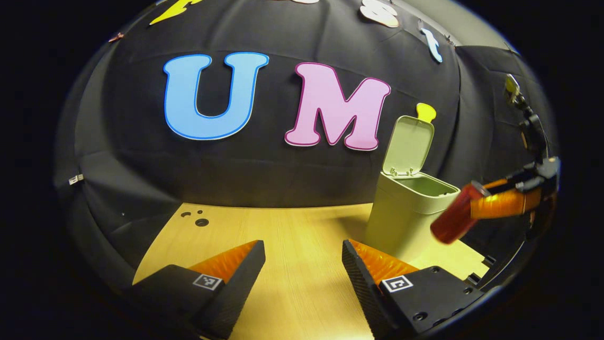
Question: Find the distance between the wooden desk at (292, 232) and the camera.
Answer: 557 mm

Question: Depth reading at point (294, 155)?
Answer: 562 mm

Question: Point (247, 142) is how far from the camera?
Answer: 502 mm

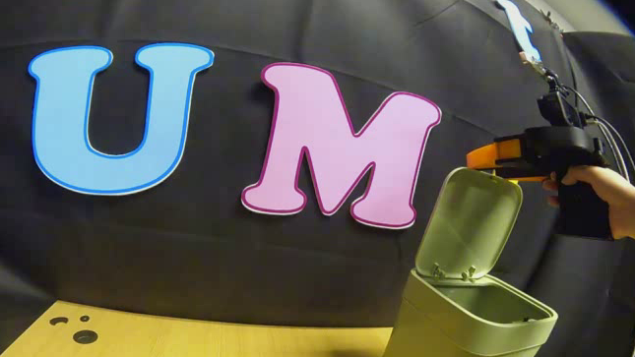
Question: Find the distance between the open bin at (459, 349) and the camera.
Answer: 304 mm

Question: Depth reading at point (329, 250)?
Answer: 607 mm

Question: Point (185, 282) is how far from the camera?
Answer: 541 mm

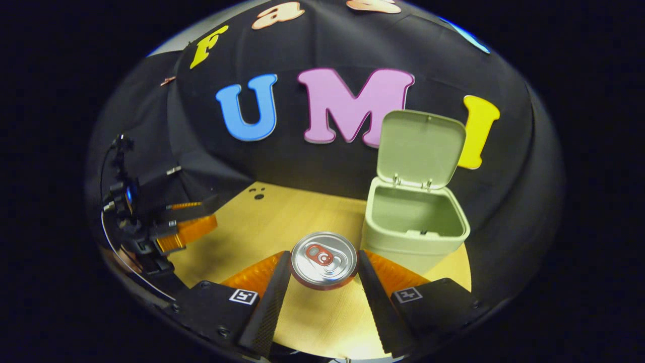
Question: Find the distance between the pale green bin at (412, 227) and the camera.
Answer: 443 mm

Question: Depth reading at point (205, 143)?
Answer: 701 mm

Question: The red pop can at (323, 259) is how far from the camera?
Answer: 125 mm

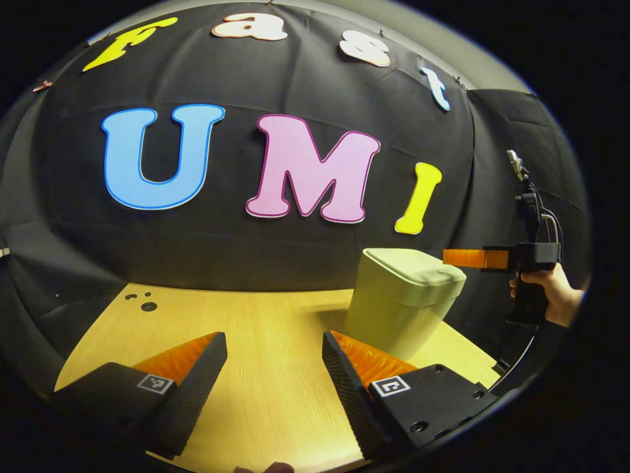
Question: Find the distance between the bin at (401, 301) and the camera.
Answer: 338 mm

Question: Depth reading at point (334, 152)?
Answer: 541 mm

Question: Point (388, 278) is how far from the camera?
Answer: 374 mm

